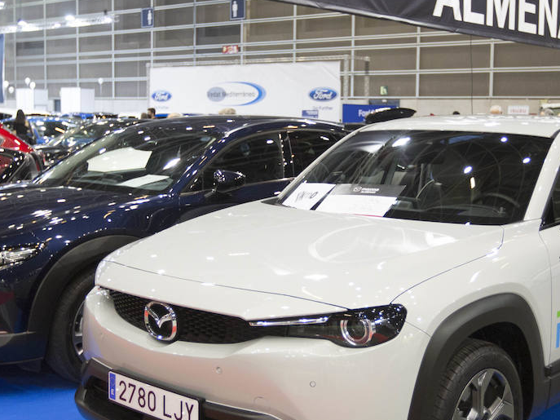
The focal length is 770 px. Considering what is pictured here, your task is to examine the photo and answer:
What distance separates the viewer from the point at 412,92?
79.8 feet

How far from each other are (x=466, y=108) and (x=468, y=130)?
66.0 feet

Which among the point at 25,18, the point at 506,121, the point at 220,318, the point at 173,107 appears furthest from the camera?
the point at 25,18

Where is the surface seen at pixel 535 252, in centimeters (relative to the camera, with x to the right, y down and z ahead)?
(102, 17, 301)

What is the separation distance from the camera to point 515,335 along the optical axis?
2.98m

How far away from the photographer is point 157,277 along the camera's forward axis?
9.49 feet

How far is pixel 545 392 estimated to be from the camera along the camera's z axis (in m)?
3.07

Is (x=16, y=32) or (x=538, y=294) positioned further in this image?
(x=16, y=32)

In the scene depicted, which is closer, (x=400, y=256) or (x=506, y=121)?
(x=400, y=256)

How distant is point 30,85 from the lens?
3616 centimetres

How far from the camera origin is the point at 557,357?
314 cm

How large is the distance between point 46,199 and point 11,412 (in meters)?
1.21

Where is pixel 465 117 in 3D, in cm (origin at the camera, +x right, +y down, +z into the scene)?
(95, -48, 390)

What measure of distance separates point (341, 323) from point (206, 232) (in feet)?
3.35

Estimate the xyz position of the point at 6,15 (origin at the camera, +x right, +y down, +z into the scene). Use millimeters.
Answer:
(-13398, -9574, 38578)

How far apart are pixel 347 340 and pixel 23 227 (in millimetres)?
2311

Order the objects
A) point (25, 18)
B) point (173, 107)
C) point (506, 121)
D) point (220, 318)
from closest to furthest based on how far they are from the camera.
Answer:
point (220, 318) → point (506, 121) → point (173, 107) → point (25, 18)

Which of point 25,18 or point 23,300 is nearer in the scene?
point 23,300

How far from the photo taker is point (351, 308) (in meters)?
2.46

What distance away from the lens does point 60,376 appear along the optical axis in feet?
14.6

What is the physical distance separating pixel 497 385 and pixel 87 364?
1.60 meters

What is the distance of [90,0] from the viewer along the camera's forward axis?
3422 centimetres

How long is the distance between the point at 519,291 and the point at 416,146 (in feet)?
3.55
